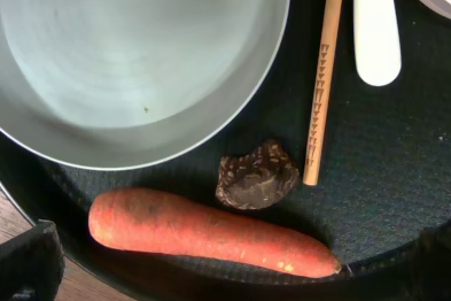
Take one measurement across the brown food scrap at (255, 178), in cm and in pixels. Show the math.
Actual size ~ 2.9 cm
Edges: (246, 154), (266, 207)
Size in the image = sqrt((266 - 246)**2 + (207 - 154)**2) = 57 px
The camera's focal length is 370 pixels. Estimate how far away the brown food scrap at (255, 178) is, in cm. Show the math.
Depth = focal length * actual size / size in the image = 370 * 2.9 / 57 = 18.8 cm
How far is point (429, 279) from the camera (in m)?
0.088
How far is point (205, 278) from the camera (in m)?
0.209
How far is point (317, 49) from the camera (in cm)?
19.9
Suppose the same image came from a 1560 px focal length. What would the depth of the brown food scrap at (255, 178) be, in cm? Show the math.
Depth = focal length * actual size / size in the image = 1560 * 2.9 / 57 = 79.4 cm
